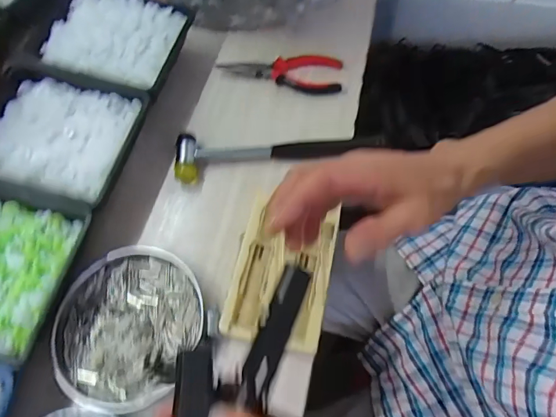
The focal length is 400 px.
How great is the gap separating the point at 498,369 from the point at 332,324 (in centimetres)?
21.6

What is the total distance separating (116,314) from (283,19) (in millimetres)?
417

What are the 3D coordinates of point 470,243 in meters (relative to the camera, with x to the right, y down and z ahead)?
(0.218, 0.039, 0.458)

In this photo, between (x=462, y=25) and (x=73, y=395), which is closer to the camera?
(x=73, y=395)

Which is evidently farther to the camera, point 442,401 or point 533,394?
point 442,401

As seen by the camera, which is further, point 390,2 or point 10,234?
point 390,2

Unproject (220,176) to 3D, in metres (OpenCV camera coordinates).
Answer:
(-0.066, -0.037, 0.462)

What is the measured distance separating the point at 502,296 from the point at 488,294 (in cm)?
1.6

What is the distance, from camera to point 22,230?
15.03 inches

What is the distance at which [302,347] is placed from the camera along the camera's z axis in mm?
359

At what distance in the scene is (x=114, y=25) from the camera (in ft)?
1.598

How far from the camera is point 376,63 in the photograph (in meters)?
0.719

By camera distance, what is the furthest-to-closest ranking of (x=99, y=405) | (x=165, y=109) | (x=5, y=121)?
(x=165, y=109) → (x=5, y=121) → (x=99, y=405)

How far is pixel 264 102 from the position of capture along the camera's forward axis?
1.671ft

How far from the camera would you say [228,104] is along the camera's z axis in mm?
509

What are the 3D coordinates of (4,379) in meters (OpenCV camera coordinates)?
(-0.221, 0.138, 0.332)

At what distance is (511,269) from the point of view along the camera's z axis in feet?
1.286

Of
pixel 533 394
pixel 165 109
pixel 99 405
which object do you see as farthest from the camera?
pixel 165 109

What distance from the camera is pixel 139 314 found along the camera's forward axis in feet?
1.275

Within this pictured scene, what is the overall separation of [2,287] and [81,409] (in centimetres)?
12.6

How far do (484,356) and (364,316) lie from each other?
6.38 inches

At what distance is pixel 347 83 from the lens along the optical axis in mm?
504

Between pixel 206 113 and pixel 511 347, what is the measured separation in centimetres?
40.8
